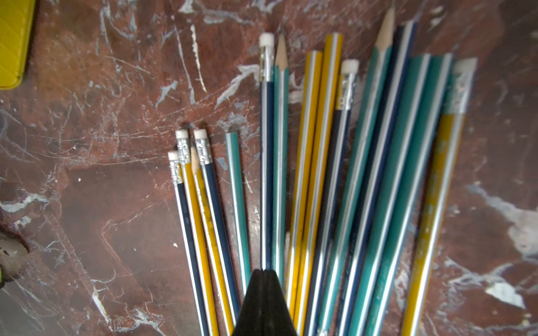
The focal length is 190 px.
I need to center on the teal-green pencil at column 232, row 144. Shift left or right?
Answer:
Left
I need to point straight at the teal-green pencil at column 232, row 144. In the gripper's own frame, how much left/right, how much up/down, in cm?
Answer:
Left by 1.8 cm; up by 5.1 cm
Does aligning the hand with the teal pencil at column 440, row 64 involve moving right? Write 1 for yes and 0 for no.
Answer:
1
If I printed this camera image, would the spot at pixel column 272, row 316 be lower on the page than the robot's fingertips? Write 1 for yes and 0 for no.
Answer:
1
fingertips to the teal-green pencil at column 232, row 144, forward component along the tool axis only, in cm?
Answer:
About 4.1 cm
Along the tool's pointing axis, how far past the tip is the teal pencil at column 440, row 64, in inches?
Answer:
About 0.8 in
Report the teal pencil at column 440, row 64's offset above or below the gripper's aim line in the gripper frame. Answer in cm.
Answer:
Up by 8.9 cm
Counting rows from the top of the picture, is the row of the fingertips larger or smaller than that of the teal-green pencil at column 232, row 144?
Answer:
Larger
